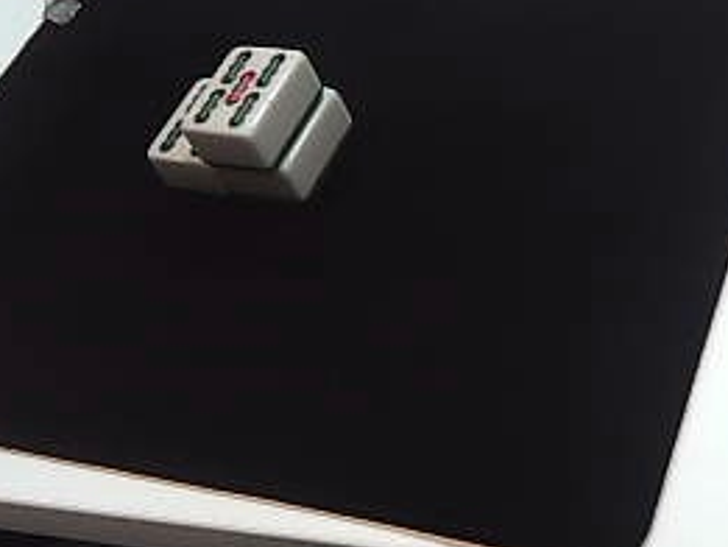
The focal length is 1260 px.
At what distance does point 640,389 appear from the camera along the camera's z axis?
0.379 metres

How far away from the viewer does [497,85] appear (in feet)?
1.606

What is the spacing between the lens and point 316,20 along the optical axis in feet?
1.830

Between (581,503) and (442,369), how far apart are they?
0.071m

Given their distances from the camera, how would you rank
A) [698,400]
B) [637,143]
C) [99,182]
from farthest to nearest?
[99,182]
[637,143]
[698,400]

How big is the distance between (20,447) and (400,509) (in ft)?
0.494

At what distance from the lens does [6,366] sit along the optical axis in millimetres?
488

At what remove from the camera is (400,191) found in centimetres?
47.1

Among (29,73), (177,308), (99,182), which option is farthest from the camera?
(29,73)

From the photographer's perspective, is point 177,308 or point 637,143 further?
point 177,308

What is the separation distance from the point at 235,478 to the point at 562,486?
0.360 feet

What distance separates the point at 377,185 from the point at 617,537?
0.178 meters

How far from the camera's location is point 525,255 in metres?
0.430

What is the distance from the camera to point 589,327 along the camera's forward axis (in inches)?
15.76

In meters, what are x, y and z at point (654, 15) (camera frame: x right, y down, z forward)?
(0.112, -0.100, 0.483)

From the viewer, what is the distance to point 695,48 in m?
0.462

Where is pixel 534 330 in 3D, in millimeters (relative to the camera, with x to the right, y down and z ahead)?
(55, 19, 408)

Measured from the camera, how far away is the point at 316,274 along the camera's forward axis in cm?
45.9

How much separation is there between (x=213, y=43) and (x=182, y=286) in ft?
0.463

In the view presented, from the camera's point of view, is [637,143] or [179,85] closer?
[637,143]

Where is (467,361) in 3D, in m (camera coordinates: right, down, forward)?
(0.033, 0.029, 0.410)

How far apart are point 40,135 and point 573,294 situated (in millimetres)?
273
